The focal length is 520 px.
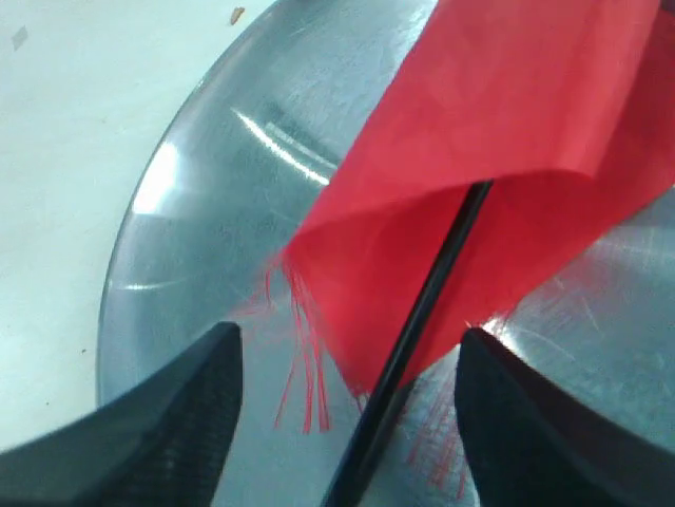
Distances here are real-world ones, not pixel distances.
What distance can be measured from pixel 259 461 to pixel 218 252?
80mm

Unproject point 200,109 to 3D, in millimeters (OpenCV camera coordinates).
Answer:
(-60, -55, 233)

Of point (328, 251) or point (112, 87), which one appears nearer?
point (328, 251)

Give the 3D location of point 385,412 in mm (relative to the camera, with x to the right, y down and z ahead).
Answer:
(13, 49, 144)

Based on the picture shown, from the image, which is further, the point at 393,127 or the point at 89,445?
the point at 393,127

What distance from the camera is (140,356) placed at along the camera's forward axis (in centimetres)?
18.6

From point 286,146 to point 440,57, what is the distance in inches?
3.39

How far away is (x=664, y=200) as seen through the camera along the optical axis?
139mm

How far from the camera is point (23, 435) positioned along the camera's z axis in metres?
0.22

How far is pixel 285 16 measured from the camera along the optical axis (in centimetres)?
23.3

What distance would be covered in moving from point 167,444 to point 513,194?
0.12m

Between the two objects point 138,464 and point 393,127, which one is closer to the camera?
point 138,464

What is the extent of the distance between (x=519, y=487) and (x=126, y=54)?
1.114 feet

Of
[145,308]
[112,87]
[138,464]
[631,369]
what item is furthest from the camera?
[112,87]

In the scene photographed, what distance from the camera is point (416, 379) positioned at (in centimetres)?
14.7

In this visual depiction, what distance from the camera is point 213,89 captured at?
0.23m

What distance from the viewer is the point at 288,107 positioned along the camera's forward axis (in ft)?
0.73

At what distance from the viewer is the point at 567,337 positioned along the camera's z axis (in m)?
0.14

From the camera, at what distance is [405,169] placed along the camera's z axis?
133 millimetres

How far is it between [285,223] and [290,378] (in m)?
0.06

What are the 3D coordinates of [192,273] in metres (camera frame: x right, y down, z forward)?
(-0.056, 0.016, 0.203)

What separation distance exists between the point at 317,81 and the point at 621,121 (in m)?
0.12

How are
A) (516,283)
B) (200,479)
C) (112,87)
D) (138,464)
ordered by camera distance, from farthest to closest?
1. (112,87)
2. (516,283)
3. (200,479)
4. (138,464)
